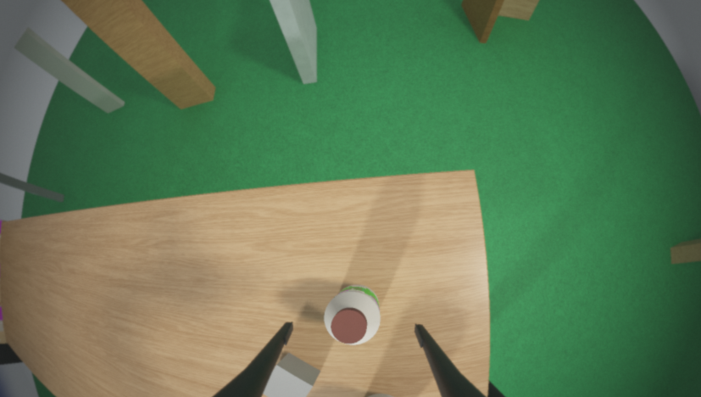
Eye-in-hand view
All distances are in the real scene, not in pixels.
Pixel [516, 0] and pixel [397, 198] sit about 2.052m from each other.
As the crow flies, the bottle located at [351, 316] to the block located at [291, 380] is 0.134m.
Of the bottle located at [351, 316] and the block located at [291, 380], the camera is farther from the block.
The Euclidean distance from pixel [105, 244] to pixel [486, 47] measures 2.034m.
